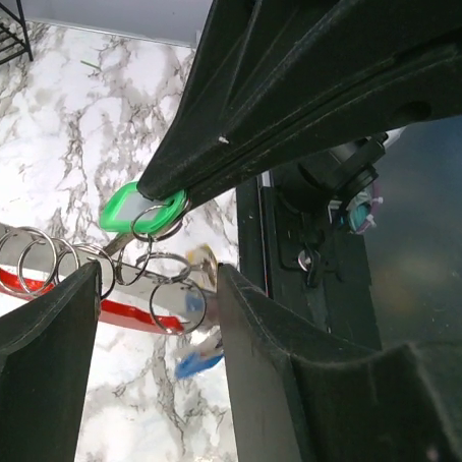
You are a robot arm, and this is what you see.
**Question:** State the lateral offset of the green-tagged key with respect to the gripper tips.
**Answer:** It comes to 1.1 cm to the left.

**Question:** Determine the axial distance between the fingertips and the green-tagged key.
**Answer:** Roughly 1.6 cm.

